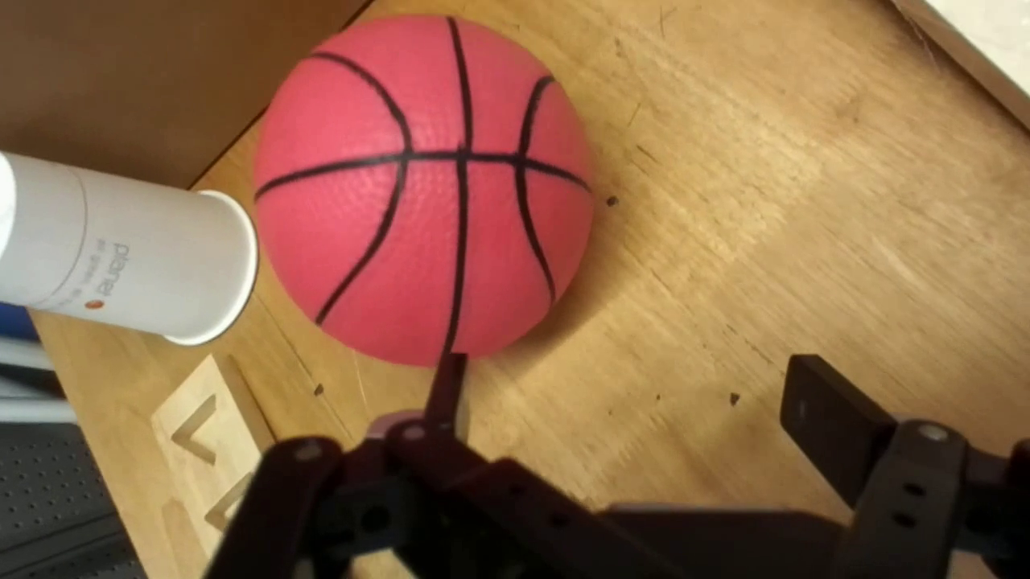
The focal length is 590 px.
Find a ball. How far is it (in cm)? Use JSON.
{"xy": [423, 214], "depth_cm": 17.0}
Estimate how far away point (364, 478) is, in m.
0.110
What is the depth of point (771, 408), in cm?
21.5
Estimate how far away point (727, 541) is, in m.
0.089
